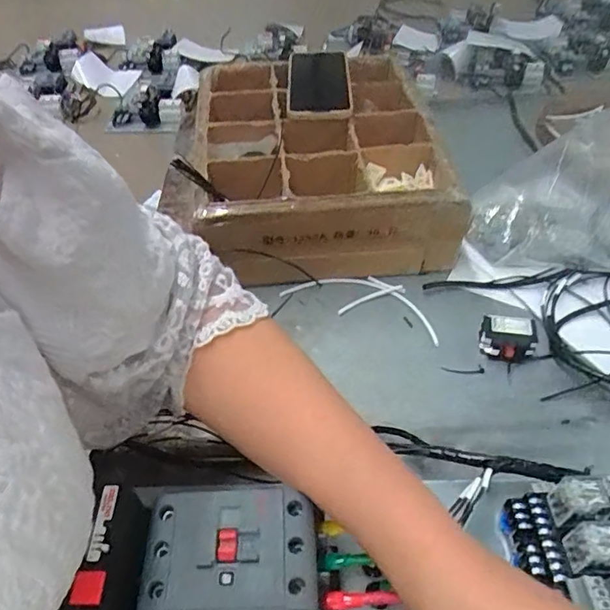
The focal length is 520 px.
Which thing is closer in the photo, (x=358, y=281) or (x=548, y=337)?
(x=548, y=337)

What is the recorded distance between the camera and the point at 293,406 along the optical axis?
0.290 metres

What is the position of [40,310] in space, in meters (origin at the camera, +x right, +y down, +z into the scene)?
(-0.120, 0.003, 0.230)

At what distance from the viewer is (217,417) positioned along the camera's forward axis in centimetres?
30.6

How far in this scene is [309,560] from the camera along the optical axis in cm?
27.2

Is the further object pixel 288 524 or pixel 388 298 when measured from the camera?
pixel 388 298

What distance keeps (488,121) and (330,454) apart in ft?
2.255

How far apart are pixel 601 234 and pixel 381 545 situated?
474 millimetres

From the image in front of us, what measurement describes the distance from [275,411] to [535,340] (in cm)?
31.5

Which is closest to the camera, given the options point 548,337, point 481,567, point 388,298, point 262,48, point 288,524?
point 481,567

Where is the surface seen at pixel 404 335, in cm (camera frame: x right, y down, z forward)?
(10.0, 3.1, 52.9)

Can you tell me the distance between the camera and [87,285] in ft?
0.781

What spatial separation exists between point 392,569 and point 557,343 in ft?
1.097

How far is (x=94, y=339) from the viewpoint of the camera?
255 mm

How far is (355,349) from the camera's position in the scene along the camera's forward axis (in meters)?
0.518

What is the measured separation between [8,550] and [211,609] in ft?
0.390

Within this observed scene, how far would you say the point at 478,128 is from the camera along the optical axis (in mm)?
807

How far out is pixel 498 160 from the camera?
850mm

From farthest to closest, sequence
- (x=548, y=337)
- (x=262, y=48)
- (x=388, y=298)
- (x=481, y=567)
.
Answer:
(x=262, y=48)
(x=388, y=298)
(x=548, y=337)
(x=481, y=567)

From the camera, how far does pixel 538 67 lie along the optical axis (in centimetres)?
219.6

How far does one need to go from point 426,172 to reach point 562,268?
176 mm

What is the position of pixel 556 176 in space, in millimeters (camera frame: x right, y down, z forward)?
(295, -151, 633)

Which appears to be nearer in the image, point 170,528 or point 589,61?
point 170,528
